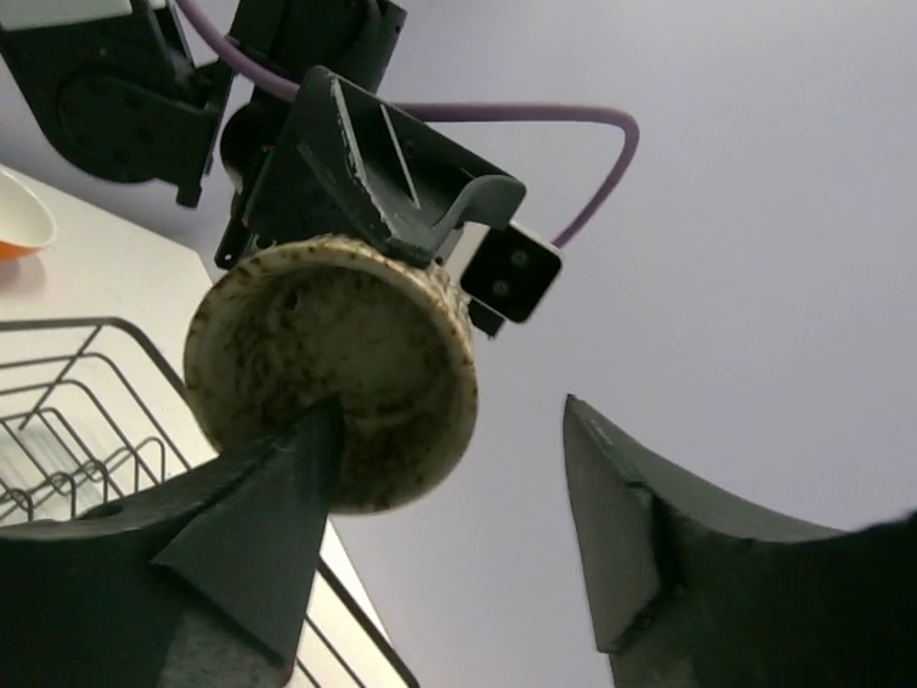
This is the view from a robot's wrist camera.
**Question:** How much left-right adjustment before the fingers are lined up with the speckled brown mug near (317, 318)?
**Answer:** About 37 mm to the left, I think.

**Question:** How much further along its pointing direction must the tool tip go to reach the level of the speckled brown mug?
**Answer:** Around 23 mm to go.

